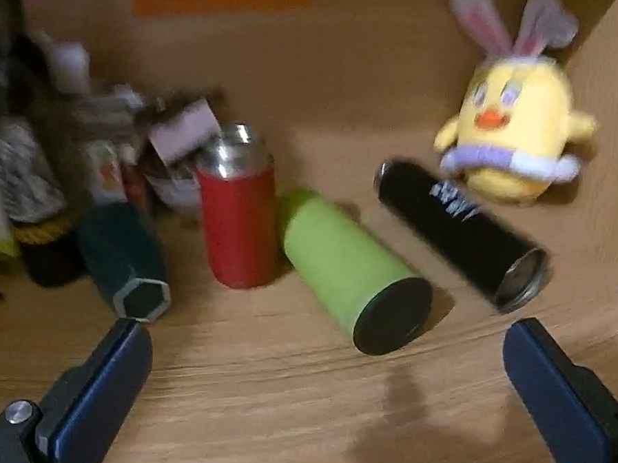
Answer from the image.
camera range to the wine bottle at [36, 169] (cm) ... 28
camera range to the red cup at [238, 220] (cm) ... 32
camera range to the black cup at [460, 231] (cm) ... 35
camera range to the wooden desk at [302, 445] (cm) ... 22
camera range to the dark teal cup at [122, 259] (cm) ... 29
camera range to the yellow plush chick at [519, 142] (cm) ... 43
